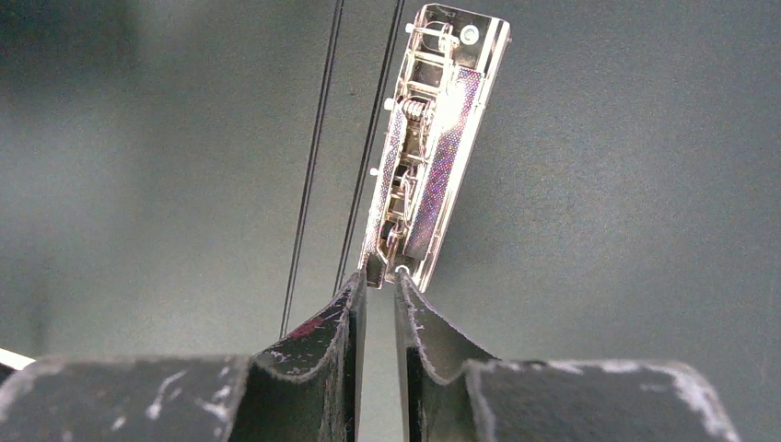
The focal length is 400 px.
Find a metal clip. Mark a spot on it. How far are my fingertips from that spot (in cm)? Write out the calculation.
Where the fingertips would meet: pixel (380, 278), depth ~ 14.9 cm
Metal clip: pixel (460, 39), depth ~ 12.7 cm
Forward = object depth - fingertip depth = 12.7 - 14.9 = -2.2 cm
Right of the fingertips ~ 2.6 cm
Down from the fingertips ~ -8.0 cm
Straight-line distance = sqrt(forward**2 + right**2 + down**2) = sqrt((-2.2)**2 + 2.6**2 + (-8.0)**2) = 8.7 cm
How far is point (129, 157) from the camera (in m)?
0.16
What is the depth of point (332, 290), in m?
0.17
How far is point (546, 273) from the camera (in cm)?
15.3
